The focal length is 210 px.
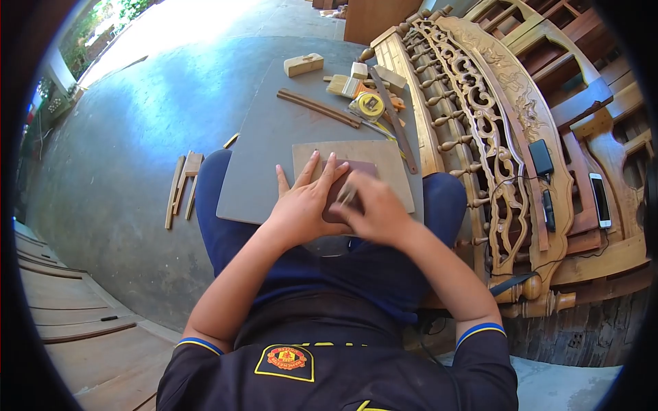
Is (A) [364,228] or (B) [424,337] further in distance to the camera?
(B) [424,337]

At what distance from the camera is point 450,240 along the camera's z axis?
0.411 m

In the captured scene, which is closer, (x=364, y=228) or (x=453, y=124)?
(x=364, y=228)

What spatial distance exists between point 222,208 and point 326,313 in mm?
257

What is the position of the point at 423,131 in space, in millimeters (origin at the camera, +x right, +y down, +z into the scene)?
(307, -282, 681)

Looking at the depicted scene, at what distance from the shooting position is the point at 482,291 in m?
0.275

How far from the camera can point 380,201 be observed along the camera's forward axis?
29.0 centimetres

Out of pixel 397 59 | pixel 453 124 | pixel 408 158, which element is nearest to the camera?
pixel 408 158

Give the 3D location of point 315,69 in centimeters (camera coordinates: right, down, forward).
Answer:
(-5.9, -36.8, 46.4)

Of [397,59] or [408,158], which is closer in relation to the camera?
[408,158]

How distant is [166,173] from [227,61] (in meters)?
0.870

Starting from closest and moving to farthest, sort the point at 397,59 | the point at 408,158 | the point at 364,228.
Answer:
the point at 364,228
the point at 408,158
the point at 397,59

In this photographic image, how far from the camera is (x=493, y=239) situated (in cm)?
45.6

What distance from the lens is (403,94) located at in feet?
1.597

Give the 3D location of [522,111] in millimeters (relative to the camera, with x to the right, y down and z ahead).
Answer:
(575, -309, 412)

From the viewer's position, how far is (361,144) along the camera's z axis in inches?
15.89

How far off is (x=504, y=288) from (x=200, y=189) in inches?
30.48

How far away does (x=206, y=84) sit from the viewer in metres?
0.937

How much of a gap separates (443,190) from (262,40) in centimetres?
159.3

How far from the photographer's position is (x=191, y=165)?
75.8 cm

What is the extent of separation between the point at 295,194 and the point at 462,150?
642 mm

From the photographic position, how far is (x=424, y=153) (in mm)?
669

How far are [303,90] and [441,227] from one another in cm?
43.9
